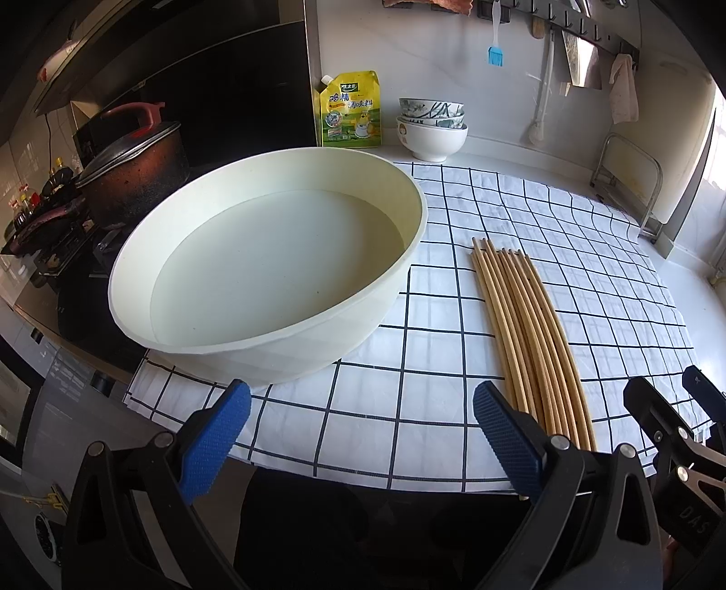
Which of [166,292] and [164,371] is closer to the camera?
[164,371]

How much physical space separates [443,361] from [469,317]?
5.1 centimetres

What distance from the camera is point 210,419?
76 millimetres

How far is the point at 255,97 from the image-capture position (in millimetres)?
406

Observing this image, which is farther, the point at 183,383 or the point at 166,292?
the point at 166,292

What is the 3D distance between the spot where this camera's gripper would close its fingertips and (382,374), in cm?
6.9

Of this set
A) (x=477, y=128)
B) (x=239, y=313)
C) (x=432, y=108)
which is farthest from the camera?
(x=477, y=128)

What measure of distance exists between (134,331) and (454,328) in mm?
253

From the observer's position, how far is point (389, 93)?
44.7 cm

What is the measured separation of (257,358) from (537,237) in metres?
0.35

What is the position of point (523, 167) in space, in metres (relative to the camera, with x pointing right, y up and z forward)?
(0.356, 0.304, 0.486)

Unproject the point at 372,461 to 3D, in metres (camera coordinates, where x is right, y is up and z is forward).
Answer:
(0.006, -0.098, 0.154)

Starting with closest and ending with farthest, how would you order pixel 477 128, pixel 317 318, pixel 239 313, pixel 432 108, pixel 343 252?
pixel 317 318, pixel 239 313, pixel 343 252, pixel 432 108, pixel 477 128

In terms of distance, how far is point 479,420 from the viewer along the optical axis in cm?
10.0

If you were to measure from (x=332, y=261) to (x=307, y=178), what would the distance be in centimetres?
15.2

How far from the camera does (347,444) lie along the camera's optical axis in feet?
0.53

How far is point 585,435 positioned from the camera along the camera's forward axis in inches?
5.57

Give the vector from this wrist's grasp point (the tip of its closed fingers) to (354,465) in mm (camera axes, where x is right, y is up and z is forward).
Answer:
(-5, -65, 22)

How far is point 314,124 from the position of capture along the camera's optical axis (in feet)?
1.49

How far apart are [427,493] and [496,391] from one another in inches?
3.67

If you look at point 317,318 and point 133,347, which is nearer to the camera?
point 317,318

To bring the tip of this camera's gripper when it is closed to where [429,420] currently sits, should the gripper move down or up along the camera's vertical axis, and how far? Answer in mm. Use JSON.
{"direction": "down", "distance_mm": 43}

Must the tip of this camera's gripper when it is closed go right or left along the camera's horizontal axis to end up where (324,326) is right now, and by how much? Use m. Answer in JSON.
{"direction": "left", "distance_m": 0.019}

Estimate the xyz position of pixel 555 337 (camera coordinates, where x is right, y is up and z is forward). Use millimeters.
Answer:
(173, -30, 206)

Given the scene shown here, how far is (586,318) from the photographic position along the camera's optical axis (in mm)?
221

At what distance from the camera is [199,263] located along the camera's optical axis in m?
0.25

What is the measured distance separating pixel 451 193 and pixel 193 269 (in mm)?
351
